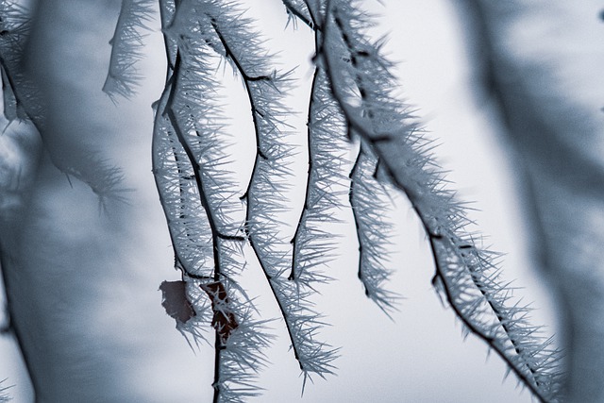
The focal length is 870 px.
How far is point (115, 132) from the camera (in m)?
0.595
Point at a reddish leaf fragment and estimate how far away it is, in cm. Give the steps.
Position in the image: (221, 310)
Endpoints: (212, 282), (227, 339)
Size in the image = √((227 − 212)² + (339 − 282)²) = 59 px
True size ≈ 3.1 cm
Distance from the camera = focal length × true size ÷ size in the image = 870 × 3.1 ÷ 59 = 45.7 cm
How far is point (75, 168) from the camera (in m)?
0.551
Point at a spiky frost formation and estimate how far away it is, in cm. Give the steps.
Position in the image: (320, 184)
Endpoints: (310, 284), (324, 71)
Size in the image = √((324 − 310)² + (284 − 71)²) = 213 px
True size ≈ 11.5 cm
Distance from the camera = focal length × true size ÷ size in the image = 870 × 11.5 ÷ 213 = 47.0 cm
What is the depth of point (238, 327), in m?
0.455
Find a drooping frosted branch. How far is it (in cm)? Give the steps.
Position in the image: (372, 228)
Endpoints: (362, 142), (387, 313)
Size in the image = √((387 − 362)² + (313 − 142)²) = 173 px
True size ≈ 9.1 cm
Distance from the camera = focal length × true size ÷ size in the image = 870 × 9.1 ÷ 173 = 45.8 cm
